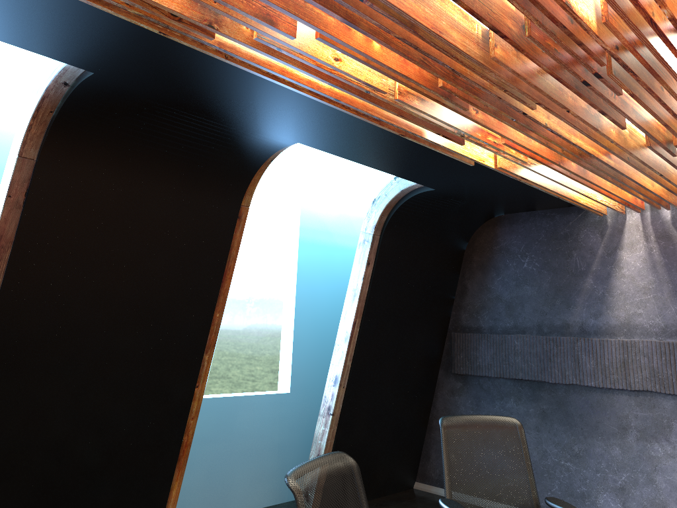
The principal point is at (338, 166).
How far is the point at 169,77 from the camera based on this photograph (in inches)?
127

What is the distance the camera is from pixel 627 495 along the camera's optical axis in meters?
5.19

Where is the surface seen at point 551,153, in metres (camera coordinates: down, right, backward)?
(-0.09, 1.50, -4.08)

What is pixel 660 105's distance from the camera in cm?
321

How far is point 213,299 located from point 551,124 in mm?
2787

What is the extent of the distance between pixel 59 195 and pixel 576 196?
4205mm

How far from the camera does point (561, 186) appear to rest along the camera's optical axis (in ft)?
16.4

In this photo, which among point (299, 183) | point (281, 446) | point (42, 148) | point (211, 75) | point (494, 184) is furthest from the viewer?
point (299, 183)

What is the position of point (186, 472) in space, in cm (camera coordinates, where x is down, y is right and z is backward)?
(273, -136, -519)

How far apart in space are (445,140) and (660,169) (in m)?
1.71

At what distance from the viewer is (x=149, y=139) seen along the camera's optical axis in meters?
3.90

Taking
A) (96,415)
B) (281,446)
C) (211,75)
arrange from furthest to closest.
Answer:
(281,446)
(96,415)
(211,75)

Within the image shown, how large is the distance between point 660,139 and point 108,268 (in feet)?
12.0

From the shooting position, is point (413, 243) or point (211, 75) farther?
point (413, 243)

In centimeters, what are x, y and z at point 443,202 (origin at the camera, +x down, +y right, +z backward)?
(36, 108, -597)

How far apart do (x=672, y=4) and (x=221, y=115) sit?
2588 millimetres

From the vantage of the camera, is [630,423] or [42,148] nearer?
[42,148]

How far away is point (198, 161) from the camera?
13.8ft

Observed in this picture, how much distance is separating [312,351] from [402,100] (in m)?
4.22

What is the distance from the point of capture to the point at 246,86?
10.9 feet

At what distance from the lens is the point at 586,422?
18.2ft

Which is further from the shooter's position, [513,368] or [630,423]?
[513,368]

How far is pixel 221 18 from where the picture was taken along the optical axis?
97.4 inches
